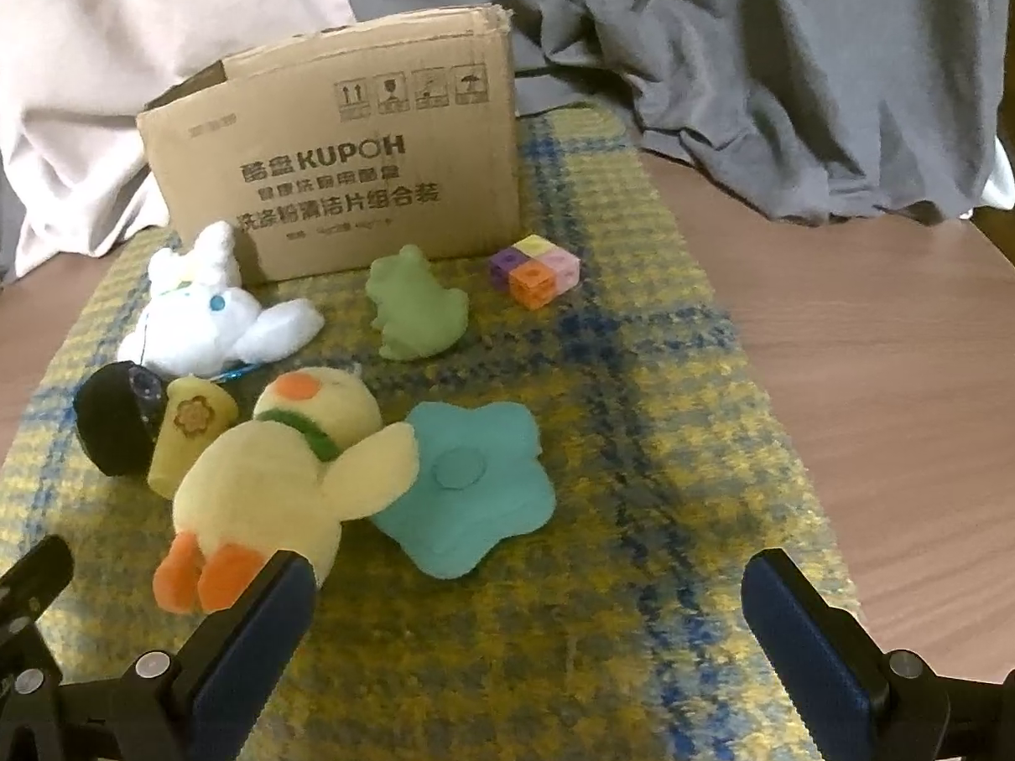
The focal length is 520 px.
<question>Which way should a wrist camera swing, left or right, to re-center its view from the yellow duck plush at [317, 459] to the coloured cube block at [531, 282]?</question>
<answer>Right</answer>
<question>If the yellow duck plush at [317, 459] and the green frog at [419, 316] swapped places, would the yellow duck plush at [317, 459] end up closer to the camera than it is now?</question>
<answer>No</answer>
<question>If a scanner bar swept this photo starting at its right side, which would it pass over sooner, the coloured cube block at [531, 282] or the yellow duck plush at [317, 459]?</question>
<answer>The coloured cube block</answer>
